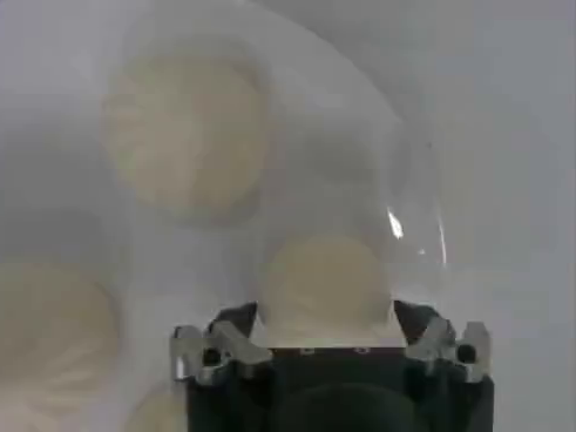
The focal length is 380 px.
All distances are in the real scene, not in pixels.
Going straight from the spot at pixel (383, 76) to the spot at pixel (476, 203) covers 110 mm.
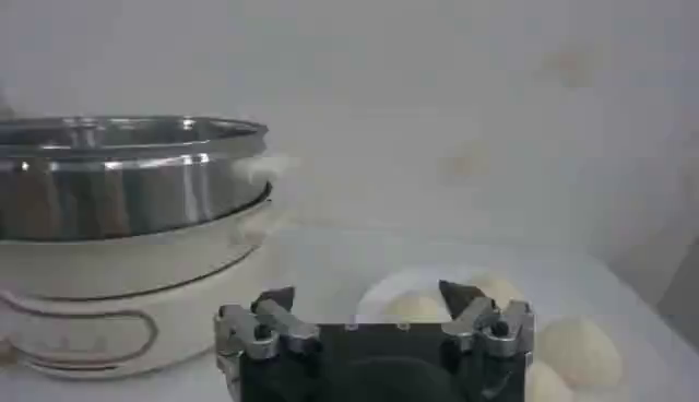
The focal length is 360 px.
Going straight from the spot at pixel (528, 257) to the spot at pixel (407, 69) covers 378 mm.
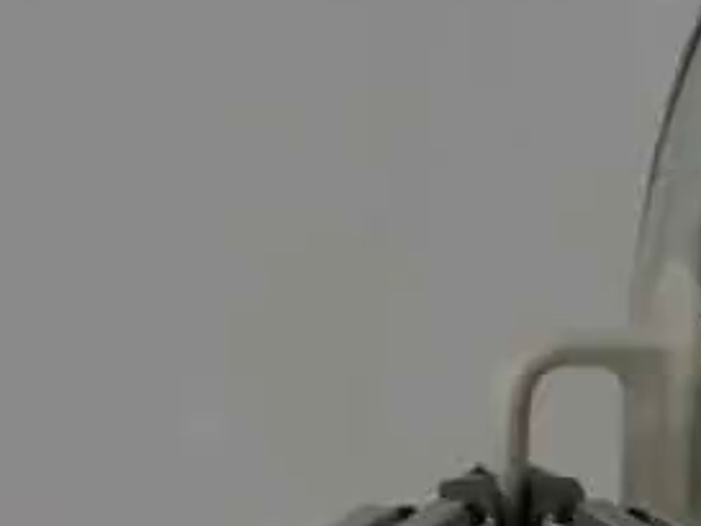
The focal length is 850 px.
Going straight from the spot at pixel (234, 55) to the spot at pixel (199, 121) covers 45 mm.
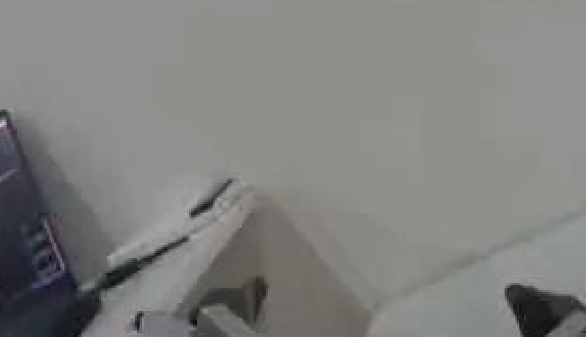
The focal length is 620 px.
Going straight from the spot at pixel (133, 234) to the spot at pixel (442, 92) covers 455 mm.
